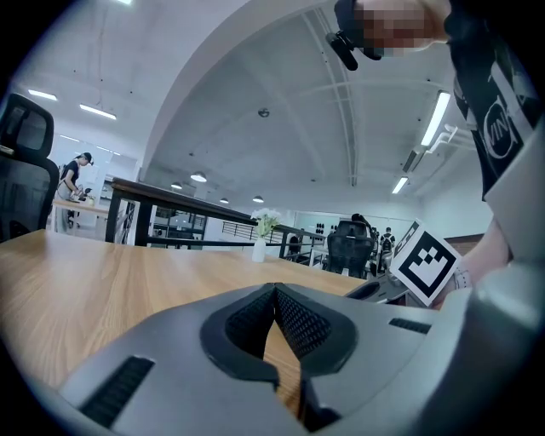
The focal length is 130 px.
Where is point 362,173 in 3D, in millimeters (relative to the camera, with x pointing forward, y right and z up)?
(3891, 3186, 1607)

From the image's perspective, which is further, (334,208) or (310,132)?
(334,208)

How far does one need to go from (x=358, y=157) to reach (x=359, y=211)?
245.3 cm

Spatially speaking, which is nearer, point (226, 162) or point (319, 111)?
point (319, 111)

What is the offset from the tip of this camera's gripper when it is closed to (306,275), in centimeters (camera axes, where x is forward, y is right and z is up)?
(42.6, 14.2, -20.1)

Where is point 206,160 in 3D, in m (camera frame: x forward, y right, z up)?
(4.515, -2.607, 2.296)

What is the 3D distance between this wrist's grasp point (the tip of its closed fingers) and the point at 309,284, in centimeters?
38.6

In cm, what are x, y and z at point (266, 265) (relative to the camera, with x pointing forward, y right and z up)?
(61.1, -2.7, -23.1)

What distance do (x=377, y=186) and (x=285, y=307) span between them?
627.8 cm

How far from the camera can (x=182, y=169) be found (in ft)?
16.31

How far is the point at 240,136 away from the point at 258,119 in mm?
850

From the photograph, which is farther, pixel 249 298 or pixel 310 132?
pixel 310 132

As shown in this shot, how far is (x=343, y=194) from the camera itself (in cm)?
503.3

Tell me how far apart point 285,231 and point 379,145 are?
136.67 inches

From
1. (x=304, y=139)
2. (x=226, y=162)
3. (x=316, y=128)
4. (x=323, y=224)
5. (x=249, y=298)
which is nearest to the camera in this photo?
(x=249, y=298)

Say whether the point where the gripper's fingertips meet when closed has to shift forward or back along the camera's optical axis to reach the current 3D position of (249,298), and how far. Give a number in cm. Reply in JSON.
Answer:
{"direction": "back", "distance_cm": 3.3}

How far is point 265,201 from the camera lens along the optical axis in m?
6.23

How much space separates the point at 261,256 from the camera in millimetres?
645

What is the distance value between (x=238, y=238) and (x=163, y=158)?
5813 mm

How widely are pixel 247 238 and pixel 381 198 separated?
7090 millimetres

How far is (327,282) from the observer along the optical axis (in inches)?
18.42

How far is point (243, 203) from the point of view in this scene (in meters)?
6.62

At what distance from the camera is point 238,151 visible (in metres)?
3.96

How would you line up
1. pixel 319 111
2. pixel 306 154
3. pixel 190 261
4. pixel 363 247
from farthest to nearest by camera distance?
pixel 306 154
pixel 319 111
pixel 363 247
pixel 190 261

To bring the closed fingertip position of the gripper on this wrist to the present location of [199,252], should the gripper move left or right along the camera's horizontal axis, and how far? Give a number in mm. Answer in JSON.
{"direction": "left", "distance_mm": 373}

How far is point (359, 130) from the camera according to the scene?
233.3 centimetres

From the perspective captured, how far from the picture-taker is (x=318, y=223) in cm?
576.2
